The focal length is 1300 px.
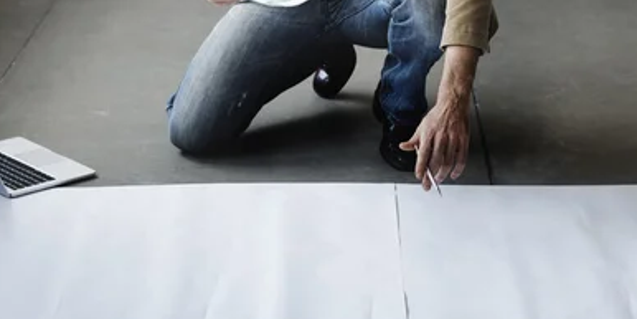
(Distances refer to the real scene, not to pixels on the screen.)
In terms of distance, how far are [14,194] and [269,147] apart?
509mm

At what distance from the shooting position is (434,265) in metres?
2.08

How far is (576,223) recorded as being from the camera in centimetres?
222

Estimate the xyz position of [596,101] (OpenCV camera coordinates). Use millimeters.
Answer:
(605, -126, 2805)

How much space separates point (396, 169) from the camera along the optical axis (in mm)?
2453

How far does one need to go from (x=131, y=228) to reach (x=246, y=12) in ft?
1.68

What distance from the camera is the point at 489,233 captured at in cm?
218

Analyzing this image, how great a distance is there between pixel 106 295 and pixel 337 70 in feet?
3.03

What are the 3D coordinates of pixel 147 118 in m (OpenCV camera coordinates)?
(-0.35, -0.09, 2.72)

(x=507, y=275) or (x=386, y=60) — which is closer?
(x=507, y=275)

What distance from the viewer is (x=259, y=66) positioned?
249 cm

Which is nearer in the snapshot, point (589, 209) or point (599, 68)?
point (589, 209)

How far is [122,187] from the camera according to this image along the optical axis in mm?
2376

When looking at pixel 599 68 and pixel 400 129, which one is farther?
pixel 599 68

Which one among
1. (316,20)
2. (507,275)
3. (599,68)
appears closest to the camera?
(507,275)

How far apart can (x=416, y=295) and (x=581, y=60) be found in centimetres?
122

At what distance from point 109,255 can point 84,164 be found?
408mm

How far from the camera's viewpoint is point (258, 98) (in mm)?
2537

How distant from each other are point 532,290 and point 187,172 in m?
0.75

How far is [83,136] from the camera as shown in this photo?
2626 millimetres

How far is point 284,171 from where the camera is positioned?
245 centimetres

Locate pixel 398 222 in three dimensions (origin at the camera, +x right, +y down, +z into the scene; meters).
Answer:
(0.14, 0.11, 2.22)

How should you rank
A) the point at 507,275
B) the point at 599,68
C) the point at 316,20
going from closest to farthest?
1. the point at 507,275
2. the point at 316,20
3. the point at 599,68
